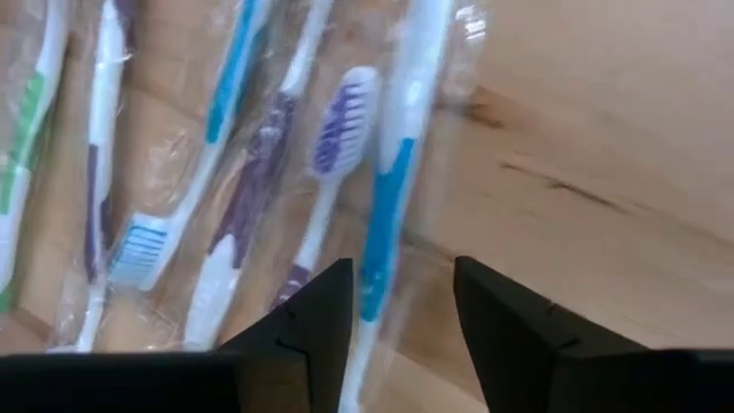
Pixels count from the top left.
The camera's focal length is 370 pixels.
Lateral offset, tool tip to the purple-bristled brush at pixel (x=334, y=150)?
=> Left: 2.1 cm
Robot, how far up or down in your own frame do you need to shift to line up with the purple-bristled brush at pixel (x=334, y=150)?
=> Up: 3.4 cm
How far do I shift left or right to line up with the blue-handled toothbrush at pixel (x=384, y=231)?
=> Left: 0.8 cm
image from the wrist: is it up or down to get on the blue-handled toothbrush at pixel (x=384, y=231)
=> Up
